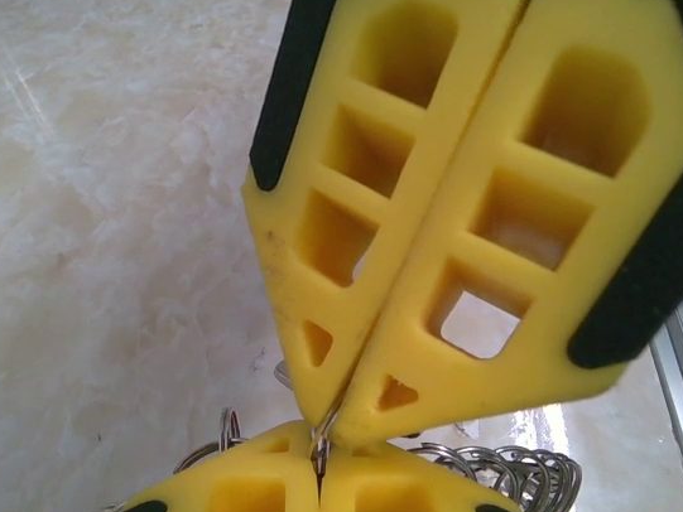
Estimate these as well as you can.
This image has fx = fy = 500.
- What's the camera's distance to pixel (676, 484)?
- roughly 236 mm
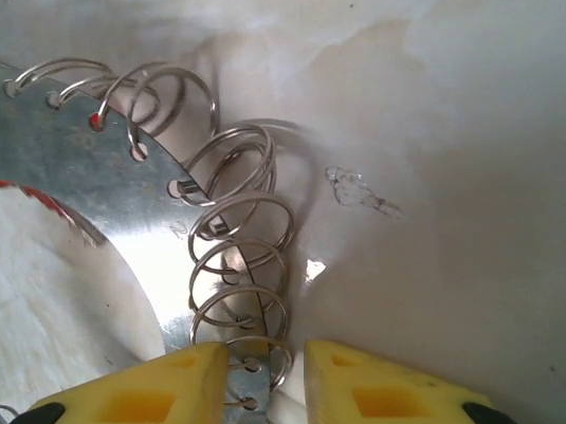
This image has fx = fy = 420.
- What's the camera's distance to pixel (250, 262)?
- roughly 97 mm
